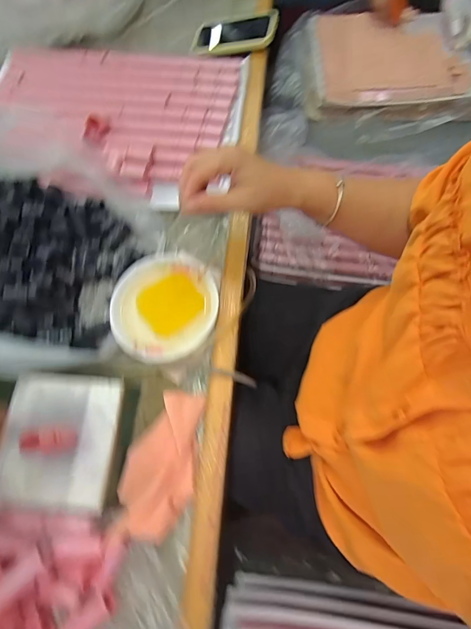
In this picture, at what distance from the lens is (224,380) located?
1.320 feet

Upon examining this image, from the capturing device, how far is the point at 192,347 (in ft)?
1.35

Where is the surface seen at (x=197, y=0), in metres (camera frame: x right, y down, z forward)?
(-0.080, -0.656, 0.664)

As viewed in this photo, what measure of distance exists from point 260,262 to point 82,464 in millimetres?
500

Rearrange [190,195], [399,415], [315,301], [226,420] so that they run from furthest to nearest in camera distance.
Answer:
[315,301] > [226,420] > [190,195] > [399,415]

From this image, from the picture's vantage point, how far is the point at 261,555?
0.59m

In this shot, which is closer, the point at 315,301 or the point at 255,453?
the point at 255,453

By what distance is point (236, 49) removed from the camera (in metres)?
0.57

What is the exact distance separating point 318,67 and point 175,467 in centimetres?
97.2

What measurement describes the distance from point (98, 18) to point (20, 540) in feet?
2.72

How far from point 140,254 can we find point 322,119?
62.7 centimetres

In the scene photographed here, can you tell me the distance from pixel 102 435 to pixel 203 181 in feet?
0.94

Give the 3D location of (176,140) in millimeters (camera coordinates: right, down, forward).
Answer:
(-92, -273, 517)

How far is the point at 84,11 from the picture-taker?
601mm

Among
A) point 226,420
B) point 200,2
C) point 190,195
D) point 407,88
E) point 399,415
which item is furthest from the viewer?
point 407,88

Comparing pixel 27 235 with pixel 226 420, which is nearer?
pixel 226 420

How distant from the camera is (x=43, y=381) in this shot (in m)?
0.40

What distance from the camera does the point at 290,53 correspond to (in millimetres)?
823

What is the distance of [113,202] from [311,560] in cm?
63.5

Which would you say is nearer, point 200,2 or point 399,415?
point 399,415

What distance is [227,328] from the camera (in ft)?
1.36

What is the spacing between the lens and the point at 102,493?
0.36m

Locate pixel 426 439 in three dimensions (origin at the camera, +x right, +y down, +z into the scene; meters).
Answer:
(0.122, 0.079, 0.219)
